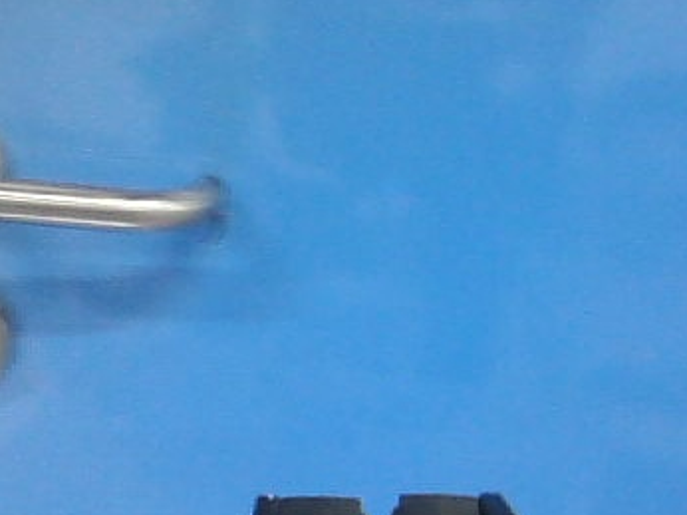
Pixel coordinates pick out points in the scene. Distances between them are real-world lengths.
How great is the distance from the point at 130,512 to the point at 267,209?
172mm

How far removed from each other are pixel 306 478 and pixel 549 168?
0.624 feet

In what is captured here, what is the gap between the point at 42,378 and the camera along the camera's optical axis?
1.586ft

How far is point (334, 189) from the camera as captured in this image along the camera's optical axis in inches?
17.74

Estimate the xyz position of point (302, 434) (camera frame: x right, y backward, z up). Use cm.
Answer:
(-2.0, -47.7, -8.7)

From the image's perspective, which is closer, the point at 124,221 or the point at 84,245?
the point at 124,221

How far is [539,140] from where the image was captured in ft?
1.438

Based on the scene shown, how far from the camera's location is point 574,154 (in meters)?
0.438

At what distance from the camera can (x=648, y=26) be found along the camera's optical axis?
42.5 centimetres

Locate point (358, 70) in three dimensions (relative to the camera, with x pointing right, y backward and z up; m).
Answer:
(0.007, -0.440, 0.083)

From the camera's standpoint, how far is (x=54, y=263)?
1.543ft

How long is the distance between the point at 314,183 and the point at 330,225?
0.020m

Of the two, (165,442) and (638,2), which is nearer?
(638,2)

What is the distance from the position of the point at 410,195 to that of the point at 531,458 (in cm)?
14.1

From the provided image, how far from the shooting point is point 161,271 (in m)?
0.466

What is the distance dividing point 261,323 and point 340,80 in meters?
0.119

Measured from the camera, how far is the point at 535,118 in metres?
0.437

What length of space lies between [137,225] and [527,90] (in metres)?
0.178

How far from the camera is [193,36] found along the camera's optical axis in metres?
0.444

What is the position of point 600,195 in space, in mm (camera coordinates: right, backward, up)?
(116, -441, 28)
